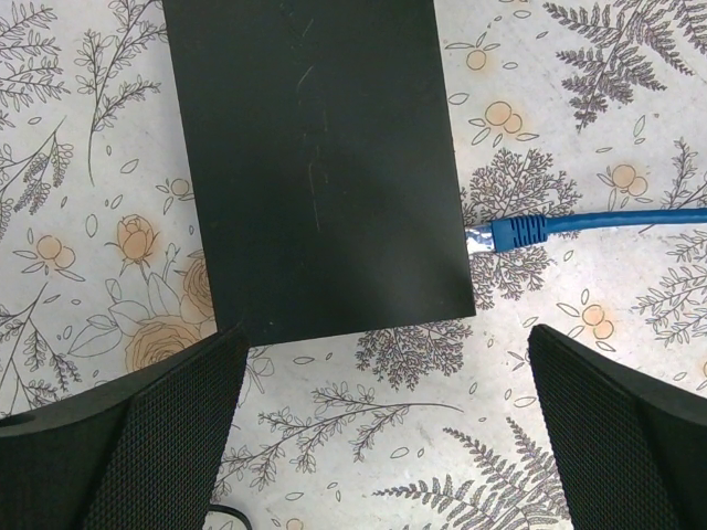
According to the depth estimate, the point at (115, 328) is 218mm from the camera.
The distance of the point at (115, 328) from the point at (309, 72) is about 139mm.
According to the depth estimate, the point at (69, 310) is 220mm from the camera.
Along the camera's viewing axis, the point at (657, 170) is 191mm out.
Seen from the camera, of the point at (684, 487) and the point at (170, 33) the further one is the point at (170, 33).
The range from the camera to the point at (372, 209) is 178mm.
